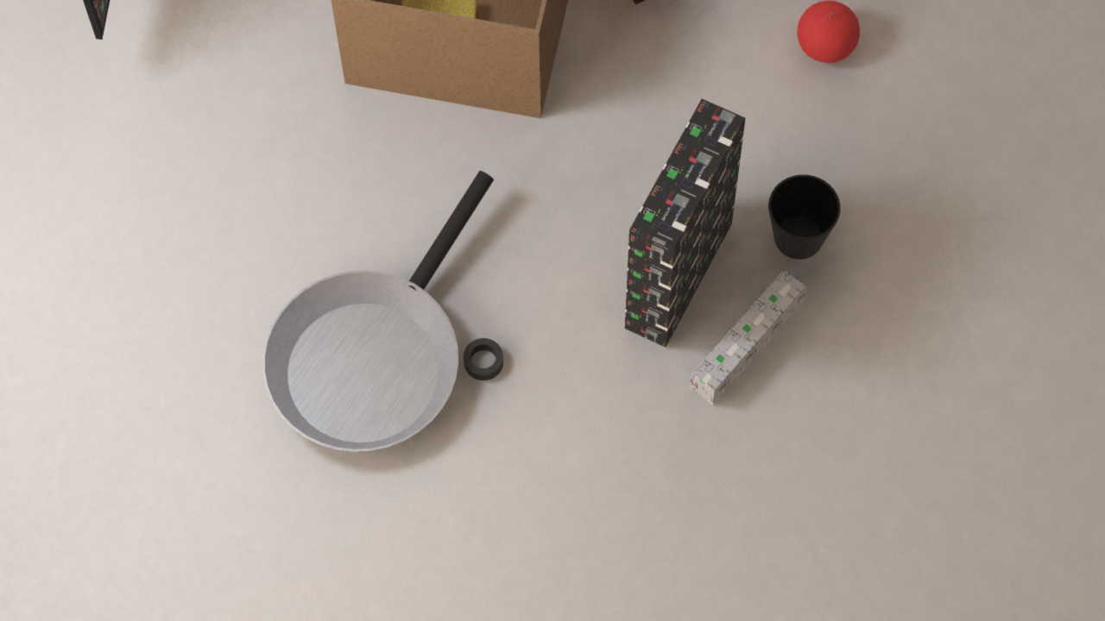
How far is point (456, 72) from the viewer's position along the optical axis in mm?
3292

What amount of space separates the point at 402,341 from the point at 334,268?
13.5 cm

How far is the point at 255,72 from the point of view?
3.392 meters

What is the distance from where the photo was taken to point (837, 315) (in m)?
3.248

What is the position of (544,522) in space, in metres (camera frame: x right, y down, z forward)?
(-0.010, 0.256, 3.142)

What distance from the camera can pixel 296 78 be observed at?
338.8cm

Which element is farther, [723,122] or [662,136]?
[662,136]

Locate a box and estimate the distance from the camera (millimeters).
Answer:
(748, 336), 3187 millimeters

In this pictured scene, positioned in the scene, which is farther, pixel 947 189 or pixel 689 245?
pixel 947 189

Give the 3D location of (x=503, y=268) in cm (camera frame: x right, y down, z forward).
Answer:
(-6.1, -5.3, 327.7)

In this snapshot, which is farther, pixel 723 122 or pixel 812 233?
pixel 812 233

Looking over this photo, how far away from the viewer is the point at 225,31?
341.7 cm

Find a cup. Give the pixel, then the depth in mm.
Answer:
(803, 215), 3297 mm

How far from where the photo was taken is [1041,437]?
318.1 centimetres

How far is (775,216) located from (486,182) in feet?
1.196

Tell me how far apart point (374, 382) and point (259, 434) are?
154mm

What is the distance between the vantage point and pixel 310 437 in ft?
10.300

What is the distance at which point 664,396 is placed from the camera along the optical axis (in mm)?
3206

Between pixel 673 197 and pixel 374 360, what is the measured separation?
1.537 ft
